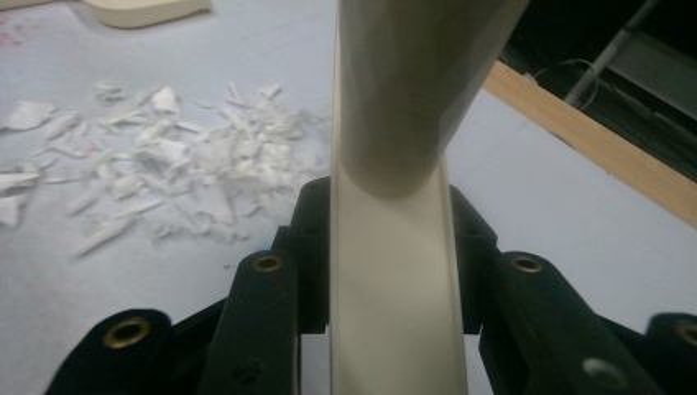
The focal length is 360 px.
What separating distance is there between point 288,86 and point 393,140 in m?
0.256

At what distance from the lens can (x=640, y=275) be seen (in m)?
0.252

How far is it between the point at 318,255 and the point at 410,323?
0.079 feet

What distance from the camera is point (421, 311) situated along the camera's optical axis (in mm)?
72

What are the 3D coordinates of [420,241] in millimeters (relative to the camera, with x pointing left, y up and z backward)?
(-16, -10, -81)

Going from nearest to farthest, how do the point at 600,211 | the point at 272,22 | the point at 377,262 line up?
the point at 377,262 < the point at 600,211 < the point at 272,22

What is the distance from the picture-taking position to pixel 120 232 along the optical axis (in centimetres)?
20.9

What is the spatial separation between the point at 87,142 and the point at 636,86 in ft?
5.656

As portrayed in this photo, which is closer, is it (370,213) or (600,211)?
(370,213)

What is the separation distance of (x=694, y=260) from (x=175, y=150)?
15.37 inches

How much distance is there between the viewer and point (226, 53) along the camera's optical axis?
0.326 metres

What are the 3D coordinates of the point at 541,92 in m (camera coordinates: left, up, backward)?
(-0.218, 0.117, -0.400)

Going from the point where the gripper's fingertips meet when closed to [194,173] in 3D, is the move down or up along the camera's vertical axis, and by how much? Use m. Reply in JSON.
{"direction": "up", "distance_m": 0.022}

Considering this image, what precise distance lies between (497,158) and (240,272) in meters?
0.276

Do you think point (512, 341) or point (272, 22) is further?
point (272, 22)

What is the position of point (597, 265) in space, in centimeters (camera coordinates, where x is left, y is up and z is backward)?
(-17.7, -4.9, -25.1)

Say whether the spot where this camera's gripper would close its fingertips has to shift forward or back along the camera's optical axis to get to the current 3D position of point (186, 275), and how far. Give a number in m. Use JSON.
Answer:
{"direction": "forward", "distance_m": 0.089}

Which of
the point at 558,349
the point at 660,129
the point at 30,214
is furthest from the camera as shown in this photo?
the point at 660,129

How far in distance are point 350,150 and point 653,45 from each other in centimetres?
165.2

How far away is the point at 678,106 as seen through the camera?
129.1 centimetres

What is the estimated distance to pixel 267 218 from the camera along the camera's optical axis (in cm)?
23.1

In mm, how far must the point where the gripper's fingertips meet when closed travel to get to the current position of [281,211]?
134

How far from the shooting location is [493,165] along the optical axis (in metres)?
0.294

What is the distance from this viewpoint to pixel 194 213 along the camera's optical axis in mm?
225

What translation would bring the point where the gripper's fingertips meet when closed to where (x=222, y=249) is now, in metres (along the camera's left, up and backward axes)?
(0.084, -0.025, -0.101)

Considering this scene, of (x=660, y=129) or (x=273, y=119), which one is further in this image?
(x=660, y=129)

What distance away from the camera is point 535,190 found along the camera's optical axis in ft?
0.933
